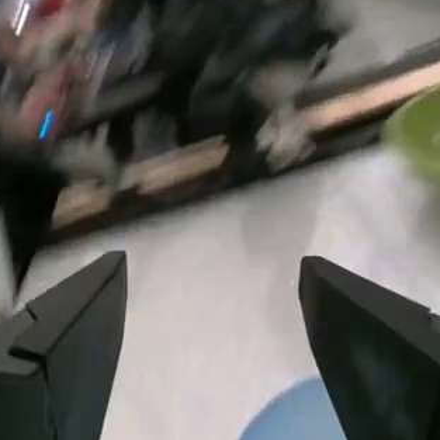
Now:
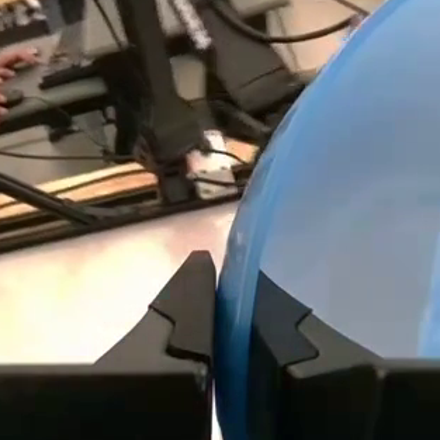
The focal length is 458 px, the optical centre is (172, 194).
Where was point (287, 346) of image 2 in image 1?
on the gripper
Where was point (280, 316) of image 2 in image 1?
on the gripper
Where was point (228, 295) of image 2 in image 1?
on the gripper
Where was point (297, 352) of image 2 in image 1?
on the gripper
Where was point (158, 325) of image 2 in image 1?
on the gripper
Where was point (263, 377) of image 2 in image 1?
on the gripper
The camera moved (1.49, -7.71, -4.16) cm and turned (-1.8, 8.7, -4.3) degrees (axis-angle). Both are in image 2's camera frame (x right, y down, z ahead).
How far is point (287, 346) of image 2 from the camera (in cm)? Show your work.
Match in image 1: it moves with the camera, so can't triangulate
Depth ≈ 6.3 cm
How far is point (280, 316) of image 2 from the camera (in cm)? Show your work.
Match in image 1: it moves with the camera, so can't triangulate
Depth ≈ 7.2 cm
